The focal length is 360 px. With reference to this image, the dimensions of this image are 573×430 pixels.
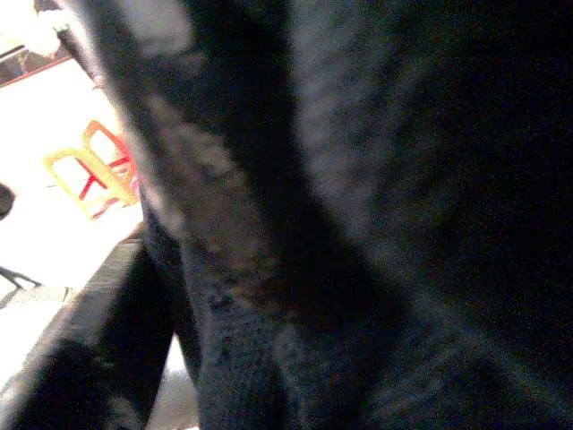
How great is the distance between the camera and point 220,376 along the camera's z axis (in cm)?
5.9

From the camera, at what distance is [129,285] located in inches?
2.65

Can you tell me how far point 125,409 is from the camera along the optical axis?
6.1 centimetres

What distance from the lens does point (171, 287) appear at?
0.234 ft

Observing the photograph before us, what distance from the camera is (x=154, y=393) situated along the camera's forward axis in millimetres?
68

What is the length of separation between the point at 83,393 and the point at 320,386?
0.037 meters

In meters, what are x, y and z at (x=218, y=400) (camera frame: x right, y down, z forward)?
(-0.011, 0.031, 0.059)

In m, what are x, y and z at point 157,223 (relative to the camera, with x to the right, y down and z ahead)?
(-0.023, 0.002, 0.065)

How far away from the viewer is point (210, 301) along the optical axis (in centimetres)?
6.0

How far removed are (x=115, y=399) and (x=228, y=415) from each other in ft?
0.063

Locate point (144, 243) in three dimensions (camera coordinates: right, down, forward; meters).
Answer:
(-0.029, 0.007, 0.075)

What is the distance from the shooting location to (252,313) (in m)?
0.058

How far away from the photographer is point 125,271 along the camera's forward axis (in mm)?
69

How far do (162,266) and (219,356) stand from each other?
0.072 feet

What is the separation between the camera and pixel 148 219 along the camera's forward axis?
0.067 metres
